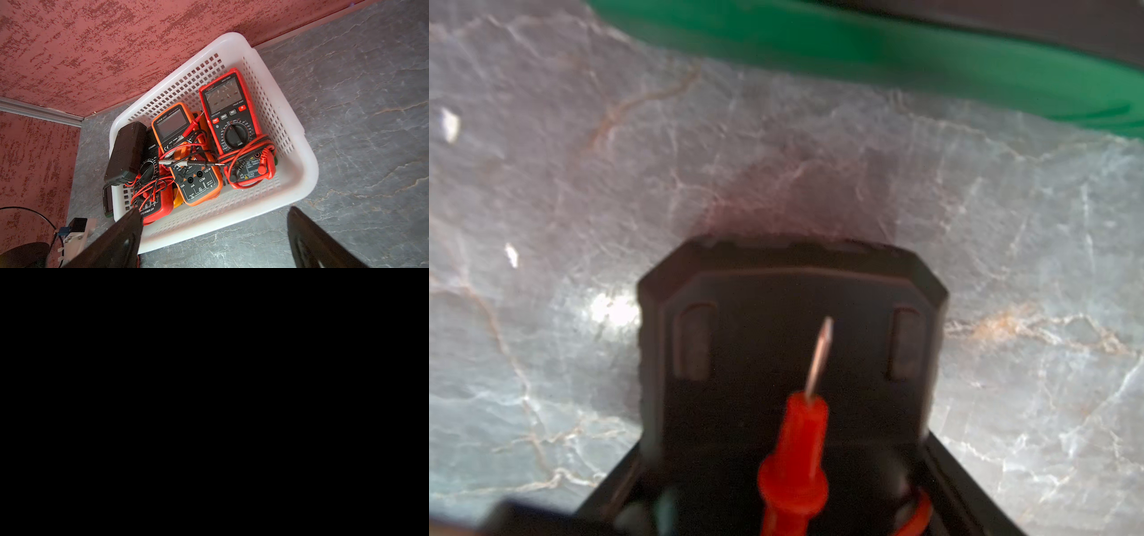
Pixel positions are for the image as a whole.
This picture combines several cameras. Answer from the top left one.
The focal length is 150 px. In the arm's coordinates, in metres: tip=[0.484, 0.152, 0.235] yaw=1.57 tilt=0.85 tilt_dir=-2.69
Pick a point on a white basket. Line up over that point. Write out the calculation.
White basket: at (309, 162)
Going straight down, the gripper lands at: (255, 196)
Gap right in the picture ≈ 0.068 m
Gap up in the picture ≈ 0.039 m
Picture right, in the arm's axes = (cos(yaw), sin(yaw)) = (cos(1.57), sin(1.57)) = (0.001, 1.000)
Picture up, in the arm's axes = (-sin(yaw), cos(yaw)) = (-1.000, 0.001)
Move = gap right × picture right + gap up × picture up = 0.068 × (0.001, 1.000) + 0.039 × (-1.000, 0.001) = (-0.039, 0.068) m
Goal = tip + move = (0.484, 0.152) + (-0.039, 0.068) = (0.445, 0.220) m
Length of the move = √((-0.039)² + 0.068²) = 0.078 m
Lined up before moving (within 0.02 m)? 0.078 ≥ 0.02, so no
